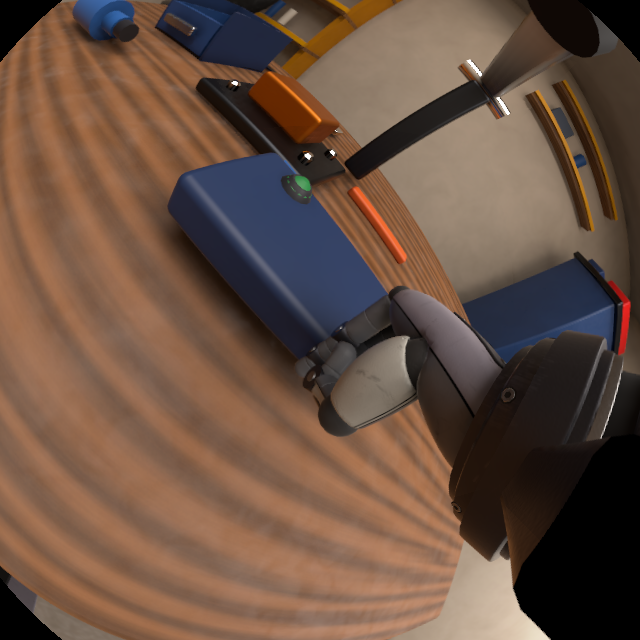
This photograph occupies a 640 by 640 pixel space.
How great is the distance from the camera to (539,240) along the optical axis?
1740mm

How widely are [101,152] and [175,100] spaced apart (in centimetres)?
15.9

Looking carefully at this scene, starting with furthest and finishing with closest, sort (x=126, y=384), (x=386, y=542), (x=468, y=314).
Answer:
(x=468, y=314)
(x=386, y=542)
(x=126, y=384)

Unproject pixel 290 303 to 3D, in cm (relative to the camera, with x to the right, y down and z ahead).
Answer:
(-1.8, -1.0, 15.3)

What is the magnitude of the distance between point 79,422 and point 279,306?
0.149 m

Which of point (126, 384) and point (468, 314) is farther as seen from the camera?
point (468, 314)

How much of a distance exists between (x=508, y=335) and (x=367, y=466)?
1.884 m

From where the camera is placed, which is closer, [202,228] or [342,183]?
[202,228]

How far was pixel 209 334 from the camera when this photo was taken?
16.9cm

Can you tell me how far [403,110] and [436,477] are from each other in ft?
8.462

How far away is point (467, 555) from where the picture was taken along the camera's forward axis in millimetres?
1245

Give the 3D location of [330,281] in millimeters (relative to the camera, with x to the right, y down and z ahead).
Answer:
(8, -29, 185)

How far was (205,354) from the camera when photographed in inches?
6.38

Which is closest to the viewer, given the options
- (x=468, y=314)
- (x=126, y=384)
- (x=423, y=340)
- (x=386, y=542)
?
(x=423, y=340)

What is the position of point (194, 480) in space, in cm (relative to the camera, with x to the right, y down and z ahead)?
(-8.2, 10.5, 12.3)

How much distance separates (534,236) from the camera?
68.85 inches

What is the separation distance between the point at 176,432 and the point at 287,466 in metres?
0.093

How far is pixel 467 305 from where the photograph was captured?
2.128 m

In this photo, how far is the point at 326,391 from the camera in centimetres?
10.3

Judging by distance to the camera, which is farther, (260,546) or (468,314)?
(468,314)

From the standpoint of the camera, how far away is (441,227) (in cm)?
219.0

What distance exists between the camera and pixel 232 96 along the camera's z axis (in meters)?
0.238

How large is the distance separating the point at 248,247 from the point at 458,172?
249.5 centimetres
